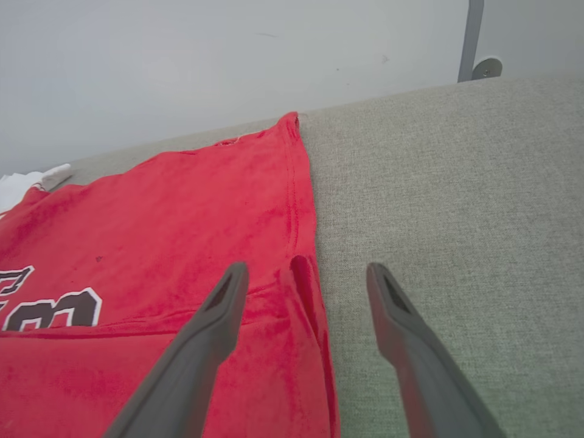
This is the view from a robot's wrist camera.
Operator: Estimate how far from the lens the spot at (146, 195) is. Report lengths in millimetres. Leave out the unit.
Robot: 258
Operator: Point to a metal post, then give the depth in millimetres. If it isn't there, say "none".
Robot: (471, 36), 393 mm
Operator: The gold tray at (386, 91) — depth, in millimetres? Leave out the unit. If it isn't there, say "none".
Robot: none
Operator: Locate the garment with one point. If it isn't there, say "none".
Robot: (158, 213)
